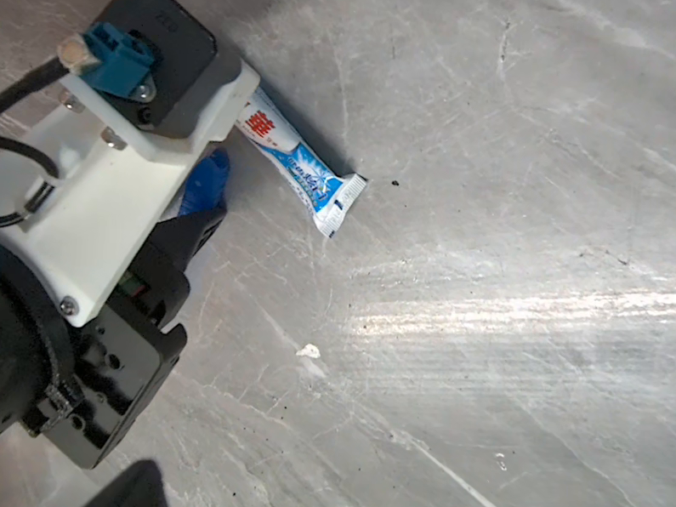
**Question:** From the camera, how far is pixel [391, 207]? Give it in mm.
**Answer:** Close to 249 mm.

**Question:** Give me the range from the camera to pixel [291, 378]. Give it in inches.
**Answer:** Close to 12.4 in.

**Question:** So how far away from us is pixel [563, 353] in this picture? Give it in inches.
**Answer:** Roughly 9.2 in.

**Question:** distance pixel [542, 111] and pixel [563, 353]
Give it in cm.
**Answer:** Around 9.6 cm.

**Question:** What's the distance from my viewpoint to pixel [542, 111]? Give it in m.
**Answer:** Around 0.202 m.

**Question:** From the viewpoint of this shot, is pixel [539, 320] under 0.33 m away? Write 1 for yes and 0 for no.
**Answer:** 1

